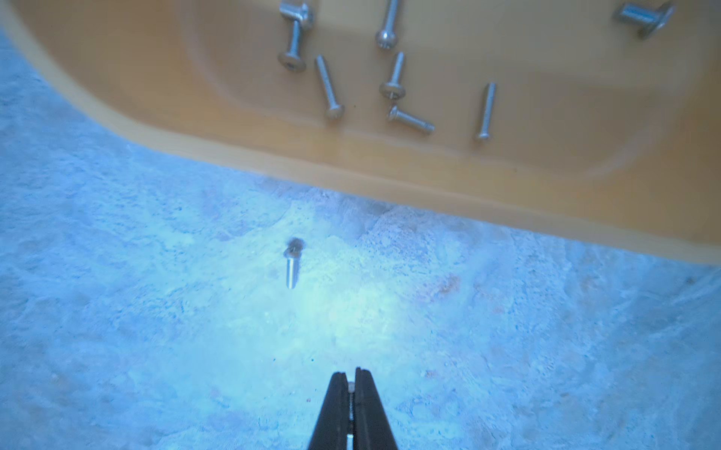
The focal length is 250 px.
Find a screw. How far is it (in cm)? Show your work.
Location: (396, 114)
Opposite edges: (388, 111), (431, 133)
Span in the image = √((431 − 388)² + (133 − 111)²) = 48 px
Real span ≈ 2.3 cm
Depth = focal length × real span / span in the image = 250 × 2.3 / 48 = 12.0 cm
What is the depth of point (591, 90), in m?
0.115
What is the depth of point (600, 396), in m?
0.173
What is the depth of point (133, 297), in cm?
16.3
